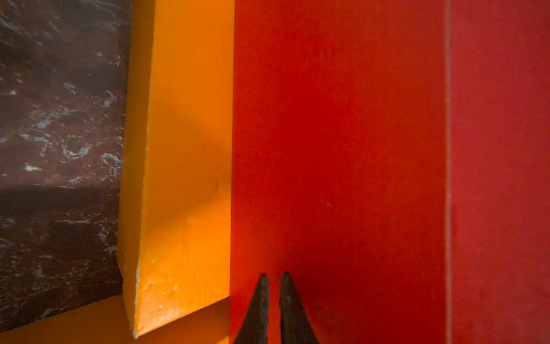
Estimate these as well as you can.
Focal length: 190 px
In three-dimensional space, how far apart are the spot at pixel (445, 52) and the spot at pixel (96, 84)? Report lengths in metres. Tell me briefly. The distance from the spot at pixel (445, 52) to the spot at pixel (96, 84) is 0.245 metres.
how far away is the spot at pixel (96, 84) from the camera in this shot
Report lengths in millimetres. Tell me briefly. The depth of the spot at pixel (96, 84) is 175 millimetres.
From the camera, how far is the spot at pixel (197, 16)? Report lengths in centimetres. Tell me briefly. The distance from the camera to the spot at pixel (197, 16) is 12.0 centimetres.
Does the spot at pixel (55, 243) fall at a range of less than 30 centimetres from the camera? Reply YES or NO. YES
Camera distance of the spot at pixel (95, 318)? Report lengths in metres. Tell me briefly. The spot at pixel (95, 318) appears at a camera distance of 0.155 metres.
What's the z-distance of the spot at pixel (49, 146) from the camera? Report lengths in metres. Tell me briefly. The spot at pixel (49, 146) lies at roughly 0.155 metres from the camera.
